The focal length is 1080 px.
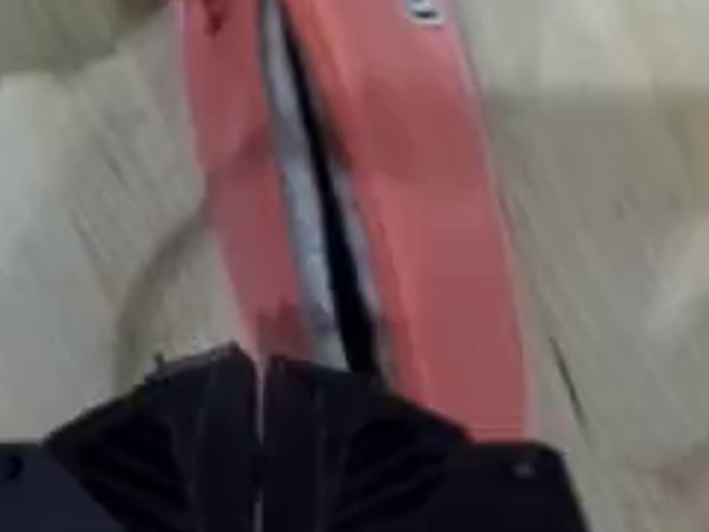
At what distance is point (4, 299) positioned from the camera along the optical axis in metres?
0.376

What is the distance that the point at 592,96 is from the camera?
353mm

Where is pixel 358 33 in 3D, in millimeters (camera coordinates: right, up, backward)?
(1, 58, -273)

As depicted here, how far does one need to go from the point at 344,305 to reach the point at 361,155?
3.7 cm

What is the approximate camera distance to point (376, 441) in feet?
0.513

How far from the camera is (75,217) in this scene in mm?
370

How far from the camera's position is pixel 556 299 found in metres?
0.361

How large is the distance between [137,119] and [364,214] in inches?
5.11

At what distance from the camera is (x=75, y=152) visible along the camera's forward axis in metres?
0.368

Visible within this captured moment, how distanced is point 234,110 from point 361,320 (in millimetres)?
64

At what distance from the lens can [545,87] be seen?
354mm

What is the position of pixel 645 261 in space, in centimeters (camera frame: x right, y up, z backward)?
(9.2, 0.1, -35.7)

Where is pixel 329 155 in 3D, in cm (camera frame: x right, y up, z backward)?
(-0.7, 2.7, -26.7)

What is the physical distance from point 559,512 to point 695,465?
0.788ft

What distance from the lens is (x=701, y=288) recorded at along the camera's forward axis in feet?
1.171

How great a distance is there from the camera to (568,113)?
1.162ft
